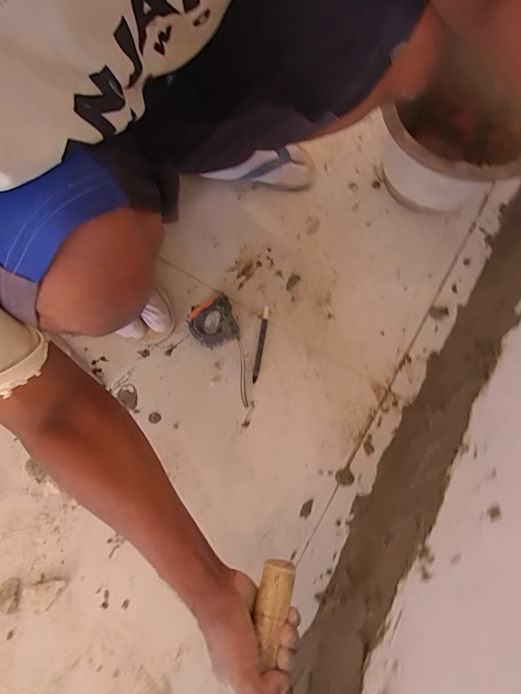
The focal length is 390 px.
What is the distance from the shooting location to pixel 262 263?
0.658 metres

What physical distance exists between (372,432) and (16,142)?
531mm

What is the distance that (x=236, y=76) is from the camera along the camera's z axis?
37.9 cm

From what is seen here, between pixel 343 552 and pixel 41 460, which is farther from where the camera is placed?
pixel 343 552

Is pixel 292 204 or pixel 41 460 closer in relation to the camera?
pixel 41 460

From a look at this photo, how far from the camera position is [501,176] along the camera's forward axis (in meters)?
0.518

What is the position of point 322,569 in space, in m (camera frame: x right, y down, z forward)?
(0.082, 0.295, 0.522)

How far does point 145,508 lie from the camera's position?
1.231ft

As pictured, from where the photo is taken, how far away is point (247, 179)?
2.262 feet

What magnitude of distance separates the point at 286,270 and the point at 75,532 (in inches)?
19.30

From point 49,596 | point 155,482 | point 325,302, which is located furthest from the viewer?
point 325,302

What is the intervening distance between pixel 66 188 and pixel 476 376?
456 mm

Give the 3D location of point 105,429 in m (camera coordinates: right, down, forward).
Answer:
(-0.152, 0.081, 0.387)

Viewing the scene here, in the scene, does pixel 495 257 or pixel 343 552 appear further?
pixel 495 257

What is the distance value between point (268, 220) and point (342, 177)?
16.4cm

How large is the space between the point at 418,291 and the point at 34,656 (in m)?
0.736

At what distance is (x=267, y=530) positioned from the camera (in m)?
0.534

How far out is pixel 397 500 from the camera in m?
0.473

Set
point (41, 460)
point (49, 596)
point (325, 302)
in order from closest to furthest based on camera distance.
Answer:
point (41, 460)
point (49, 596)
point (325, 302)

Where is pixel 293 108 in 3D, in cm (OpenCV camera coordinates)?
(3.3, -23.6, 39.0)

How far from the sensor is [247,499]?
0.547m

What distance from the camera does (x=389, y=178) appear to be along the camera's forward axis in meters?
0.672

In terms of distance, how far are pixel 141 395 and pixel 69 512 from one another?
0.179 meters
